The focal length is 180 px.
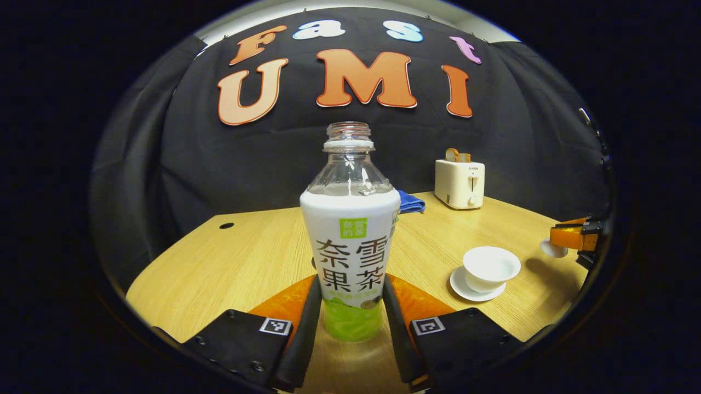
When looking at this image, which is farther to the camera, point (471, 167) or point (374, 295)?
point (471, 167)

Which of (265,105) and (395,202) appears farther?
(265,105)

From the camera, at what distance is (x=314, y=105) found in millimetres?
482

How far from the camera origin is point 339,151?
8.8cm

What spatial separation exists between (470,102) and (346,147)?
0.76 meters

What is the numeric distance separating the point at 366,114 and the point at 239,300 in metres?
0.62

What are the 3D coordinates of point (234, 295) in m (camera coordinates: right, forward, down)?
(-0.172, 0.175, 0.164)

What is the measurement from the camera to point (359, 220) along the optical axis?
2.96 inches

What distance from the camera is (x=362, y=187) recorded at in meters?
0.08

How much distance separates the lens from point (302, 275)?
240mm

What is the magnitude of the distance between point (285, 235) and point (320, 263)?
331 mm

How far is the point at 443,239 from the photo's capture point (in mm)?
310

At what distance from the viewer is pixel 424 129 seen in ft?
1.73

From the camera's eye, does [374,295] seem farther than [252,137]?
No

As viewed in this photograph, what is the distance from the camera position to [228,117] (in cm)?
46.6

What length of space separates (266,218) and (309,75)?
1.867ft

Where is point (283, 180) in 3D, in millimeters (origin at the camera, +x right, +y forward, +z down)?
(-230, 564, -69)
